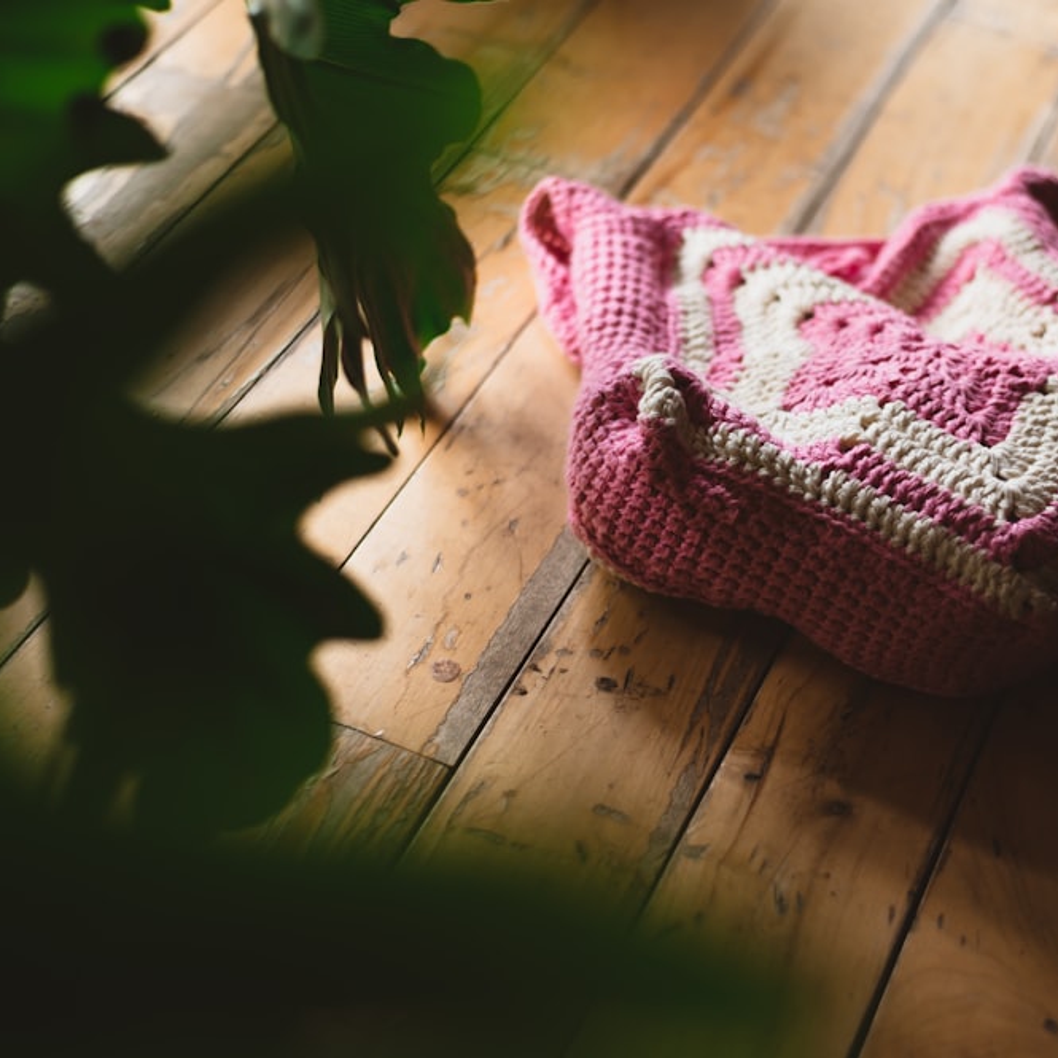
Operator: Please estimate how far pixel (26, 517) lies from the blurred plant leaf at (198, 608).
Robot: Roughly 50 millimetres
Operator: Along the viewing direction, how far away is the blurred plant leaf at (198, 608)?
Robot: Roughly 535 millimetres
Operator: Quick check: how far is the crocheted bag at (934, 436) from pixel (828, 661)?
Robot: Roughly 117 millimetres
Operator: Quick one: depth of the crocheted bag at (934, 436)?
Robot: Roughly 885 millimetres
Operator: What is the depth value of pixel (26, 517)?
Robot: Roughly 508 millimetres
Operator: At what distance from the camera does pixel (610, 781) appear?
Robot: Roughly 895 millimetres
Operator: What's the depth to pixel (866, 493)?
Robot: Roughly 867 millimetres
